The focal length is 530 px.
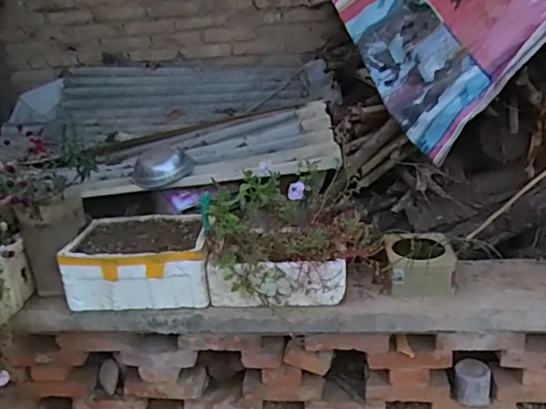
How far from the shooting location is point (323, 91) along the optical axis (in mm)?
2070

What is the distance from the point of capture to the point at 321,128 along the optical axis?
176.4 cm

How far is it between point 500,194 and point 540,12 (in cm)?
55.6

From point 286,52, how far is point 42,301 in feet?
5.11

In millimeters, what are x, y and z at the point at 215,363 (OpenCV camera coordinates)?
(-191, 526, 1758)

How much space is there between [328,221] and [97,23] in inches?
68.06

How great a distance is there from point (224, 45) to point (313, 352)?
5.137 feet

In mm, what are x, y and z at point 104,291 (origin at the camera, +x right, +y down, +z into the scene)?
(-465, 241, 1471)

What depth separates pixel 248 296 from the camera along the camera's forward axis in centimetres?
143.0

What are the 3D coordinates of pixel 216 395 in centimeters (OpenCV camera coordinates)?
(-18.8, 63.4, 176.1)

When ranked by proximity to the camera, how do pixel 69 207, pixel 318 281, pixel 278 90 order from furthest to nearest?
1. pixel 278 90
2. pixel 69 207
3. pixel 318 281

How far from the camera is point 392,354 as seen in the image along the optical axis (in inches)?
61.91

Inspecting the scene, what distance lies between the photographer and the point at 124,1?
2521 mm

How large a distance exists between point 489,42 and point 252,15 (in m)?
1.39

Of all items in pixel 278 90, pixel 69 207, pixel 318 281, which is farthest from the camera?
pixel 278 90

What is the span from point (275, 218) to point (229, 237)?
143 millimetres

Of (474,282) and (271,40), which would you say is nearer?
(474,282)

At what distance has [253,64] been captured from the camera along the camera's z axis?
2.51m

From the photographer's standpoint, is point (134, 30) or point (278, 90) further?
point (134, 30)

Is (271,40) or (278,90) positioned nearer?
(278,90)

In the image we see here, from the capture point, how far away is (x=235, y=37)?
2.51 meters

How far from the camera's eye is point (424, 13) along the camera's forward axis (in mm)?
1643

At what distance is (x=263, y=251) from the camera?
1.38 m
